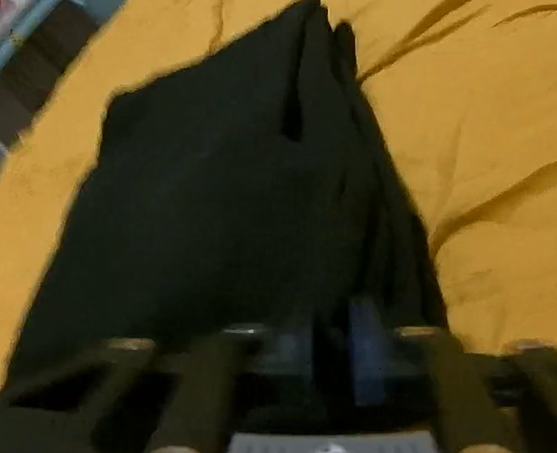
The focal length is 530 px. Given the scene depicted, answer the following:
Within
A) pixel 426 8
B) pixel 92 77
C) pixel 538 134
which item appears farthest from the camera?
pixel 92 77

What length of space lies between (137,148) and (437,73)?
0.243 meters

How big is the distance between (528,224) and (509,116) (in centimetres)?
6.2

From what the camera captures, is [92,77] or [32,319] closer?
[32,319]

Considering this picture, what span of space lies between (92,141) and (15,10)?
1.909 m

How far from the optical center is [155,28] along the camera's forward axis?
0.725m

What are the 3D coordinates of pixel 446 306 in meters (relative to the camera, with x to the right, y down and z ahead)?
(0.061, 0.030, 0.187)

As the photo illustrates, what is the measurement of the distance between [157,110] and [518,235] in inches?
12.76

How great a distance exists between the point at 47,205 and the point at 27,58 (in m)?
2.447

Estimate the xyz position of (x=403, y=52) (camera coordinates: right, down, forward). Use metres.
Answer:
(0.075, -0.106, 0.306)

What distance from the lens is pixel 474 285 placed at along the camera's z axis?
0.185 metres

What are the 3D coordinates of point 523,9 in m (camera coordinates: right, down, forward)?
(0.135, -0.120, 0.256)

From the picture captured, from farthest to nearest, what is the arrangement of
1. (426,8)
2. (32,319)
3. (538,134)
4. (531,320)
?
(426,8)
(32,319)
(538,134)
(531,320)

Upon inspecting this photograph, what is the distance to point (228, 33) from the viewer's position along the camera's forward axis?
52.2 centimetres

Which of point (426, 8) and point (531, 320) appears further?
point (426, 8)

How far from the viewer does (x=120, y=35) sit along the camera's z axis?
809 millimetres

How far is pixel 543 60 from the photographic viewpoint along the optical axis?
22.5cm

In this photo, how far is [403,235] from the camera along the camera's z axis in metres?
0.194

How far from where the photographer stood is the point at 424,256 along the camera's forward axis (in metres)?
0.196

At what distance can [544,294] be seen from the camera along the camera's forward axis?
0.539 feet

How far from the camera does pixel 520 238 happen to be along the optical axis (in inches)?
7.20

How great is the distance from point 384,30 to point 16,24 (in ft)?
7.002

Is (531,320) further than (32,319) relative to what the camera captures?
No
